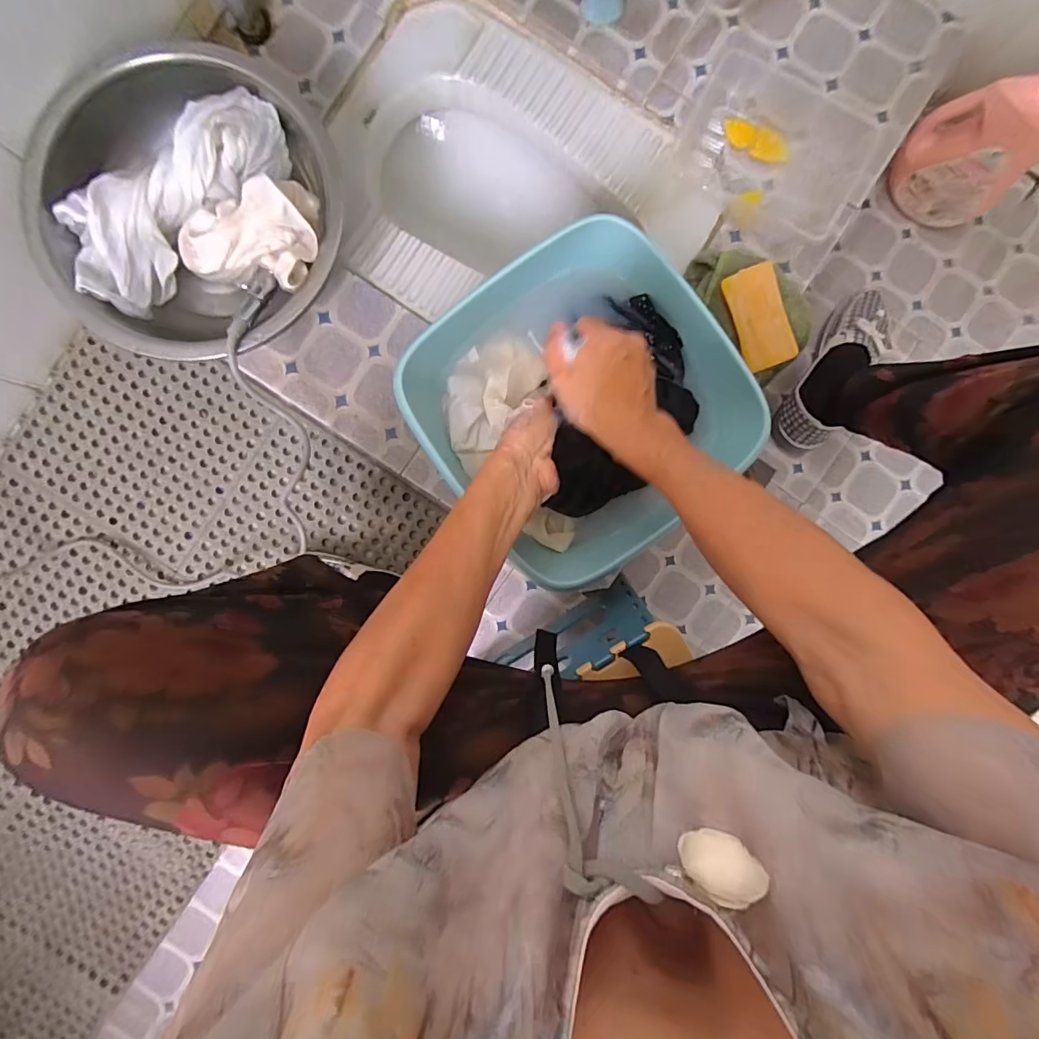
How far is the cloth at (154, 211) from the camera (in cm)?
52.6
